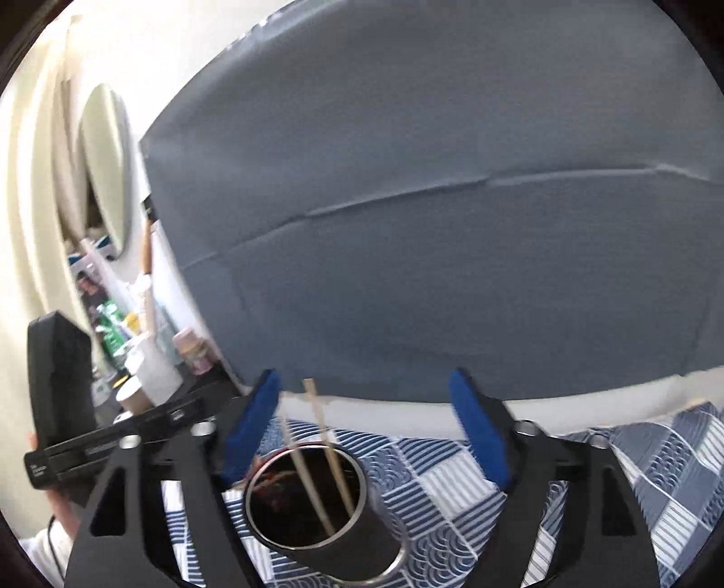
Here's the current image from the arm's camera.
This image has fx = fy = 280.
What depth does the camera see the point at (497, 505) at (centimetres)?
22.5 cm
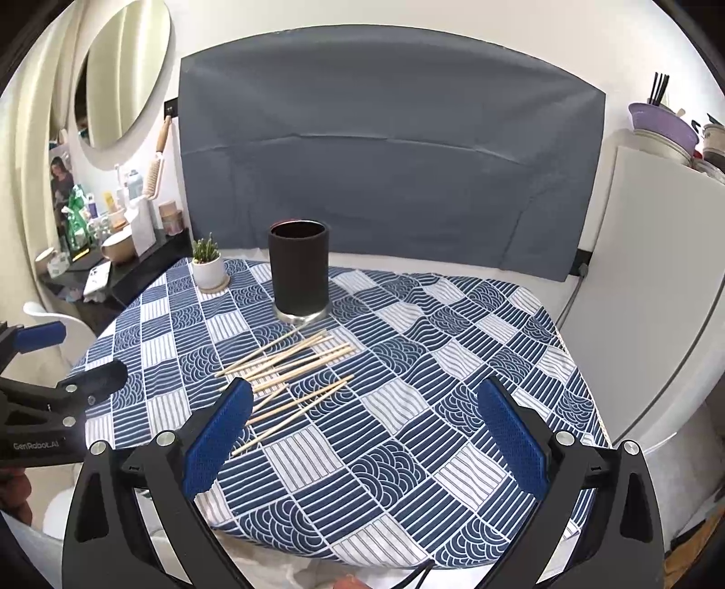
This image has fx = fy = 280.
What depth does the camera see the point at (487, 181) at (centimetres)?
57.5 cm
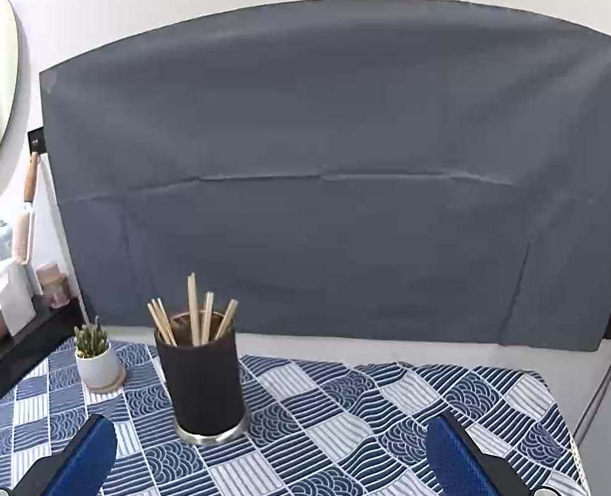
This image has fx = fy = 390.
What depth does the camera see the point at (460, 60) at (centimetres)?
51.9 cm
